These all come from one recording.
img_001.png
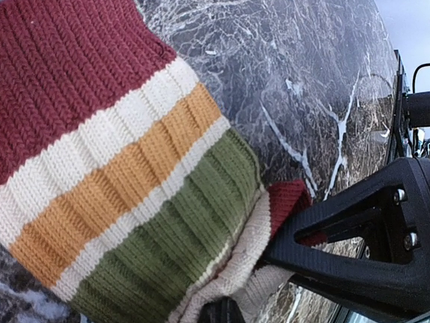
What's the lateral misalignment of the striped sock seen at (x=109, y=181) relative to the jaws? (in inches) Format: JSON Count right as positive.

{"right_in": -1.2}

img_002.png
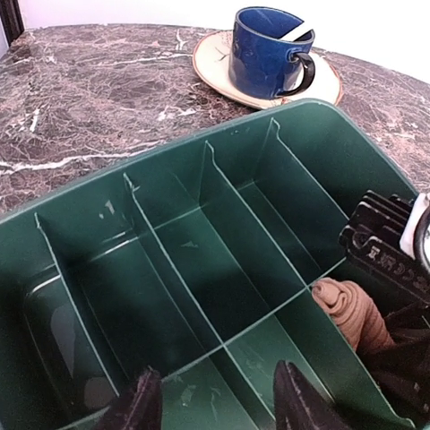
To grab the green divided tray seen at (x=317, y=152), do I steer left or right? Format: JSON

{"answer": "right"}

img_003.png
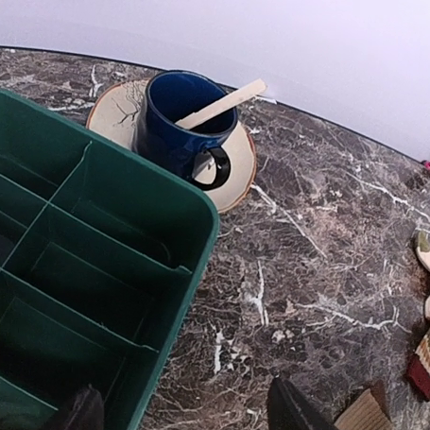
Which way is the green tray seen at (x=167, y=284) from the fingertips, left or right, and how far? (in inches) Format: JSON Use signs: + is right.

{"right_in": -0.4}

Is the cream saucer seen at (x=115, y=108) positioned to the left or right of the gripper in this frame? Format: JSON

{"answer": "left"}

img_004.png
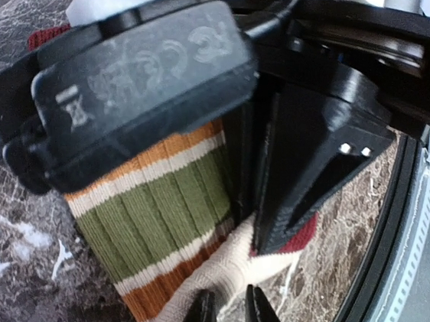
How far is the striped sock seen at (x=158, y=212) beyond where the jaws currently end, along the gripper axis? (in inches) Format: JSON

{"answer_in": 1.0}

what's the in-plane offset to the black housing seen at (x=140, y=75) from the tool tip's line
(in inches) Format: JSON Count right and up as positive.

{"right_in": -0.6, "up_in": 3.2}

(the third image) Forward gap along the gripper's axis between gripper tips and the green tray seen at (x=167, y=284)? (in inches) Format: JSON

{"answer_in": 5.9}

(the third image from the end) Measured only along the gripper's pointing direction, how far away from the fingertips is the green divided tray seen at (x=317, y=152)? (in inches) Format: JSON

{"answer_in": 7.8}

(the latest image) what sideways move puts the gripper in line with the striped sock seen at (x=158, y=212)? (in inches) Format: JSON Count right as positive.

{"right_in": -1.1}

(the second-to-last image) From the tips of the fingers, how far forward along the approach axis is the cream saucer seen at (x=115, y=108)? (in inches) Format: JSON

{"answer_in": 12.6}

